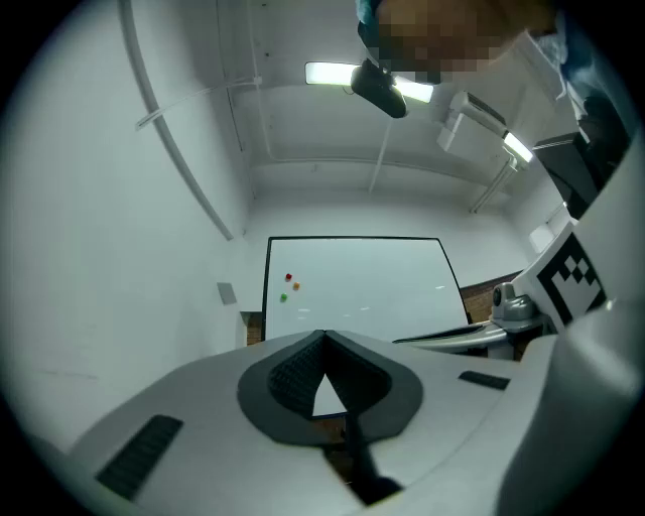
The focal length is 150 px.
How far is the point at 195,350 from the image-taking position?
2.472 feet

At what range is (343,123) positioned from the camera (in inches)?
56.39

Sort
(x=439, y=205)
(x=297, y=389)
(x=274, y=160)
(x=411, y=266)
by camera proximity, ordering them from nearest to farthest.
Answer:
(x=297, y=389) → (x=411, y=266) → (x=274, y=160) → (x=439, y=205)

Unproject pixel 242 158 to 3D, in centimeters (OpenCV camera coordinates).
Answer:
(-97.0, -120.2, 151.4)

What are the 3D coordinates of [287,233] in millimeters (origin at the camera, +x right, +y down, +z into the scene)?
(-405, -288, 1706)

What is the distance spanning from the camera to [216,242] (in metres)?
1.205

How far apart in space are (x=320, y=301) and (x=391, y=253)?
51.0 cm

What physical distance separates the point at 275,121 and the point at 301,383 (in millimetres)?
2166

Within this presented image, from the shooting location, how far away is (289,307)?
665mm

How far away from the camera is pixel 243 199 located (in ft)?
5.401

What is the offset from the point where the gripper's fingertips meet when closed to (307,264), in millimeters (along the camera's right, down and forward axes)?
(-86, -21, 668)

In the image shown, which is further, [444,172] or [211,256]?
[444,172]

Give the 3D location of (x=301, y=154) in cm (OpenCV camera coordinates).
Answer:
(-27.7, -136.1, 175.8)

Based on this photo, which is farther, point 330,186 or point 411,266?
point 330,186

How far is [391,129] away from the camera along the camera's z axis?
4.888ft

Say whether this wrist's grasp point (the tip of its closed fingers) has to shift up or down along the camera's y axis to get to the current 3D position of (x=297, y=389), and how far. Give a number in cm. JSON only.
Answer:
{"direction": "down", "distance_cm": 1.9}

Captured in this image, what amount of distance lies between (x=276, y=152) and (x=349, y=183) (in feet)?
3.551

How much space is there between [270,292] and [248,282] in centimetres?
86.9

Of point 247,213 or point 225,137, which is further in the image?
point 247,213

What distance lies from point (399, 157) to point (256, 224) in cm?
218.3

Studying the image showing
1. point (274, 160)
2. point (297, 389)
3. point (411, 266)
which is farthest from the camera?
point (274, 160)

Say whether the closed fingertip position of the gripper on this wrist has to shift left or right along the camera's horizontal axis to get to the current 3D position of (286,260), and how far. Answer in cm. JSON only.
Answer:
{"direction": "left", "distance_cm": 19.6}

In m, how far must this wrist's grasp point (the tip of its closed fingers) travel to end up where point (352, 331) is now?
0.610

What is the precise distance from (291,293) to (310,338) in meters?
0.627

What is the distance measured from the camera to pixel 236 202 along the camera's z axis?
147.2cm

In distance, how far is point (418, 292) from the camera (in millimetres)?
759

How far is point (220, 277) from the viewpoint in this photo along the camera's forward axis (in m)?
1.225
